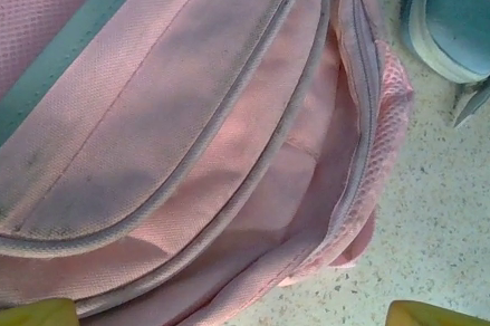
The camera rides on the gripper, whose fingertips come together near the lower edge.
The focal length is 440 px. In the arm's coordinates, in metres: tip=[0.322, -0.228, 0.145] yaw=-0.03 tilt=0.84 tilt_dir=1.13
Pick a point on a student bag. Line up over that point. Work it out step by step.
Student bag: pixel (146, 98)
Spot straight below the gripper: (149, 308)
Offset right in the image: about -0.012 m
Offset up in the image: about 0.068 m
Image right, in the arm's axes = (cos(yaw), sin(yaw)) = (cos(-0.03), sin(-0.03)) = (1.000, -0.030)
Image up, in the arm's axes = (-sin(yaw), cos(yaw)) = (0.030, 1.000)
Move = offset right * image right + offset up * image up = -0.012 * (1.000, -0.030) + 0.068 * (0.030, 1.000) = (-0.010, 0.068) m
Goal = tip + move = (0.322, -0.228) + (-0.010, 0.068) = (0.312, -0.160) m
Length of the move = sqrt((-0.010)^2 + 0.068^2) = 0.069 m
Lined up before moving (within 0.02 m)? 0.069 >= 0.02, so no
